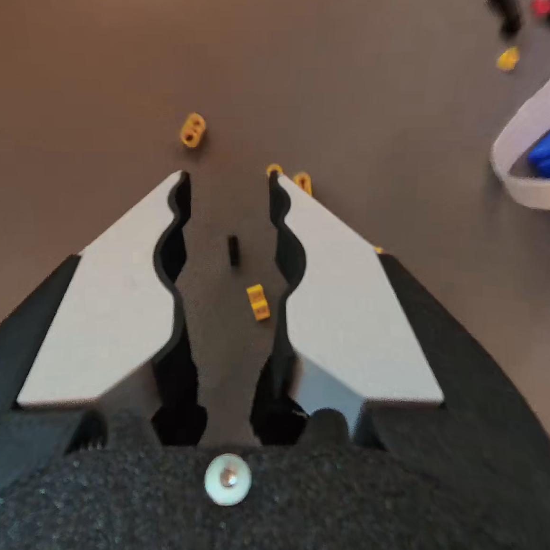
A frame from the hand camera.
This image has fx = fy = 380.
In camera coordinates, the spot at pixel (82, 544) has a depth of 4.7 cm.
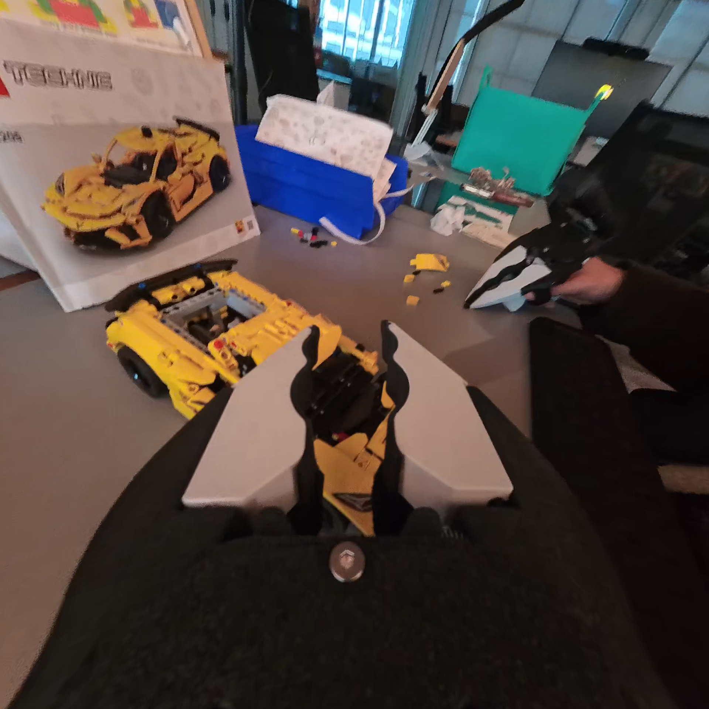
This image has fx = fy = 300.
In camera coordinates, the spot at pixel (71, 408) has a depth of 21.0 cm.
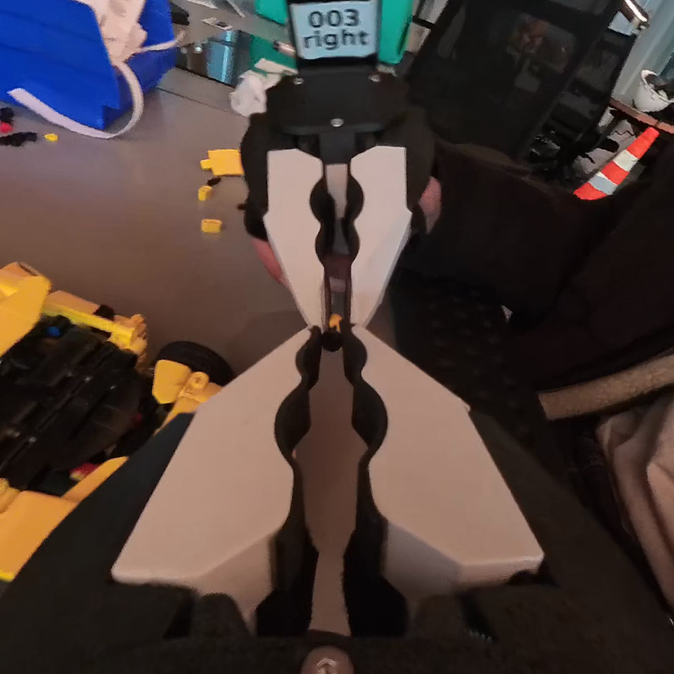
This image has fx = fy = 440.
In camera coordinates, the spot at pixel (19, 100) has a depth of 41.3 cm.
